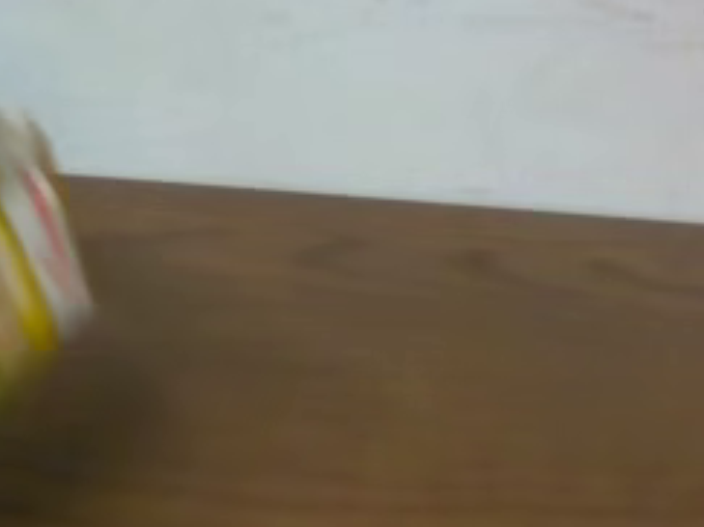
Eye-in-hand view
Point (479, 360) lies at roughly 18.1 in from the camera.
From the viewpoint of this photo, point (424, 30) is 22.1 in away.
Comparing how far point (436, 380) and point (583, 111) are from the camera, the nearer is point (436, 380).
